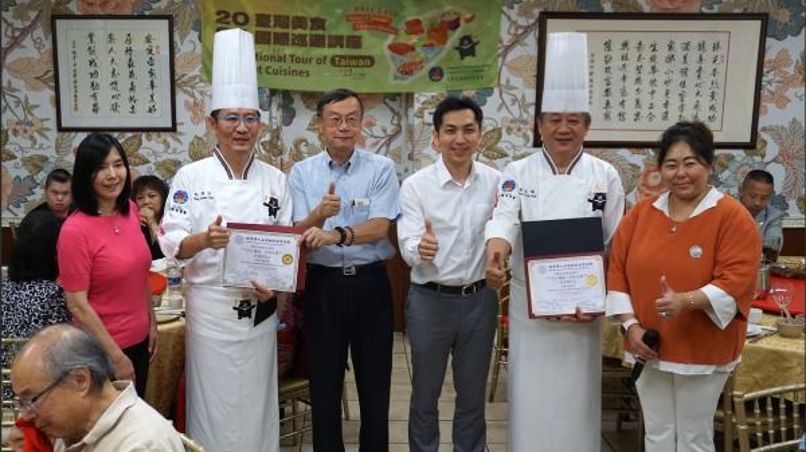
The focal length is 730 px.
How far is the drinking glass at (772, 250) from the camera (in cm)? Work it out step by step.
Edges: (772, 240), (772, 263)
Actual span ≈ 12.1 cm
Span in the image = 263 - 240 = 23 px
Distance from the camera = focal length * actual span / span in the image = 730 * 12.1 / 23 = 384.0 cm
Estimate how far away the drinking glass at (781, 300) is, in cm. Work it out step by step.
Edges: (788, 282), (788, 324)
Actual span ≈ 16.2 cm
Span in the image = 324 - 282 = 42 px
Distance from the camera = focal length * actual span / span in the image = 730 * 16.2 / 42 = 281.6 cm
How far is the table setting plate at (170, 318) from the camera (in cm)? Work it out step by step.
Edges: (155, 315), (181, 315)
Actual span ≈ 10.1 cm
Span in the image = 181 - 155 = 26 px
Distance from the camera = focal length * actual span / span in the image = 730 * 10.1 / 26 = 283.6 cm
